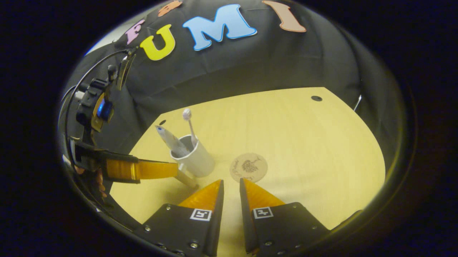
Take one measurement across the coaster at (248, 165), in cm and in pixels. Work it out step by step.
Actual size ≈ 8.9 cm
Edges: (229, 167), (267, 167)
Apparent size = 267 - 229 = 38 px
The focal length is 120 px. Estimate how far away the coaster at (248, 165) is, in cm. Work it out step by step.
Distance = focal length × actual size / apparent size = 120 × 8.9 / 38 = 28.1 cm
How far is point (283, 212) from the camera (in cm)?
6.0
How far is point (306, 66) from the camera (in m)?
0.38
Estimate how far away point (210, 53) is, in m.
0.46
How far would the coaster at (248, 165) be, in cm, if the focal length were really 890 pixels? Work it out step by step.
Distance = focal length × actual size / apparent size = 890 × 8.9 / 38 = 208.4 cm
